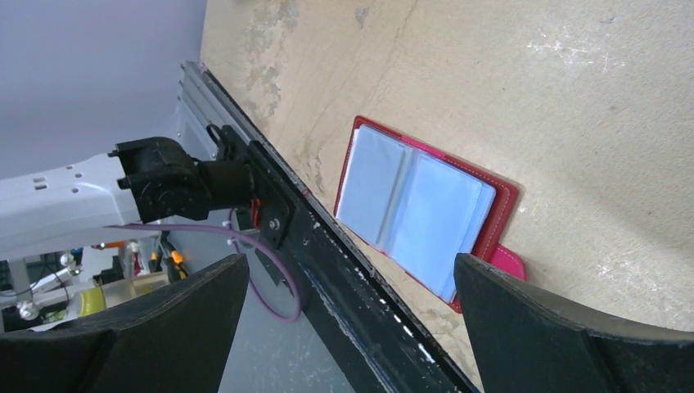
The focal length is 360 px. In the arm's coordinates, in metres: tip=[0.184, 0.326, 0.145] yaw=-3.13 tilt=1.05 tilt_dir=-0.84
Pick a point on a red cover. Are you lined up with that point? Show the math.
Red cover: pixel (506, 190)
Spot straight below the gripper: (495, 228)
Error right in the image: about 0.006 m
Error up in the image: about 0.026 m
Image right, in the arm's axes = (cos(yaw), sin(yaw)) = (cos(-3.13), sin(-3.13)) = (-1.000, -0.012)
Image up, in the arm's axes = (-sin(yaw), cos(yaw)) = (0.012, -1.000)
Move = error right * image right + error up * image up = 0.006 * (-1.000, -0.012) + 0.026 * (0.012, -1.000) = (-0.006, -0.026) m
New position = tip + move = (0.184, 0.326) + (-0.006, -0.026) = (0.178, 0.300) m
Distance to move = sqrt((-0.006)^2 + (-0.026)^2) = 0.027 m
Lined up (within 0.02 m)? 0.027 >= 0.02, so no
